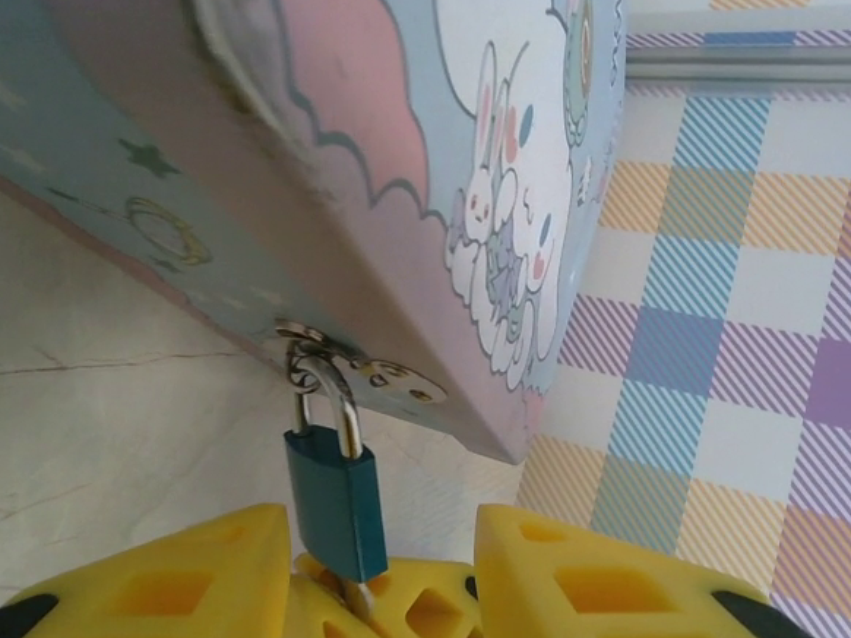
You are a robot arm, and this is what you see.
Give me the depth of the small dark-teal metal padlock near 335,496. Answer in inches. Roughly is fine. Reply in plain English. The distance from the camera to the small dark-teal metal padlock near 335,496 is 4 in.
I want to point straight at the silver hasp near 357,365. In my camera view, up or down? Reply in plain English. In the wrist camera frame, the gripper points at the silver hasp near 357,365 by going up.
